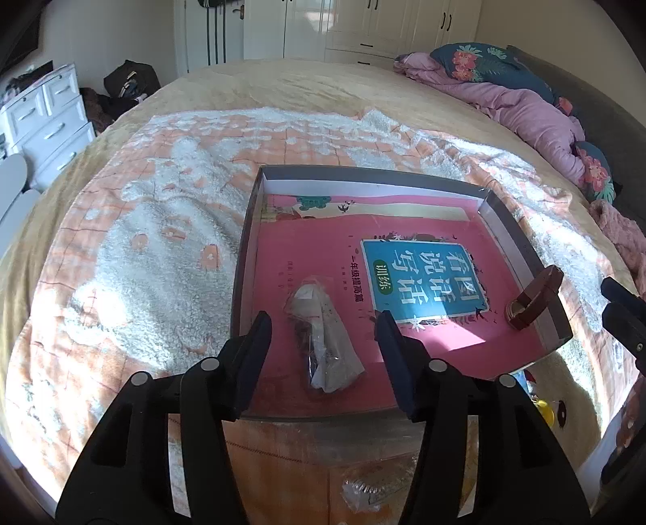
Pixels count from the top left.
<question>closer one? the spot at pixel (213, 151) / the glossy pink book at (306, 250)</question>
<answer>Closer: the glossy pink book at (306, 250)</answer>
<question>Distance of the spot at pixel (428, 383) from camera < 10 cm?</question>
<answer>Yes</answer>
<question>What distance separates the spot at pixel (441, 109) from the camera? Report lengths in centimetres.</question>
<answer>68.9 cm from the camera.</answer>
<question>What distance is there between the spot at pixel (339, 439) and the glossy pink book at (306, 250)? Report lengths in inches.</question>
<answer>Best guess: 6.0 in.</answer>
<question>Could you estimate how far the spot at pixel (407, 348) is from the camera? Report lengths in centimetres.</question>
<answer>Somewhere near 8.5 cm.</answer>
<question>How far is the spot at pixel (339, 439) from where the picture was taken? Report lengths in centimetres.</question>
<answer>Roughly 12.7 cm from the viewpoint.</answer>
